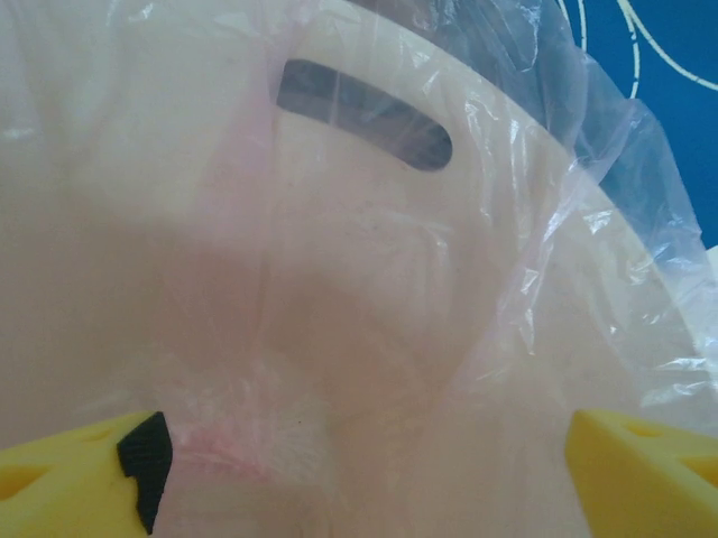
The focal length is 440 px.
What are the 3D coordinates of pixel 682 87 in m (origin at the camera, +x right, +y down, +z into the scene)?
(0.131, -0.073, 0.177)

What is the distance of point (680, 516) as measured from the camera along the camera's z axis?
0.06m

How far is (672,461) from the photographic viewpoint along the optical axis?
6.7 centimetres

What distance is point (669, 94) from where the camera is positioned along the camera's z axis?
18.1 cm

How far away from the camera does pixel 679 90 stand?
17.8 cm

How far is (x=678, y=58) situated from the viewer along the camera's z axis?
0.17 meters

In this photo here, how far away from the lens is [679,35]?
6.61 inches

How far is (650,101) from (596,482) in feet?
0.56

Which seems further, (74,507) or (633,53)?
(633,53)

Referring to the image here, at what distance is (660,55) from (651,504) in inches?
7.02

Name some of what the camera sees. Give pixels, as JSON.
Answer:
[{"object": "lined bin wall", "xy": [370, 281]}]

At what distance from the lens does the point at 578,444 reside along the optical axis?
91 mm

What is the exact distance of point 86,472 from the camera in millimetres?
69

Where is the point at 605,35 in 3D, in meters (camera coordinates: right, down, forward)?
(0.101, -0.096, 0.180)

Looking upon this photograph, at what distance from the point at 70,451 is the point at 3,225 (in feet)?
0.45

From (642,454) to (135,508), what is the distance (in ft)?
0.29
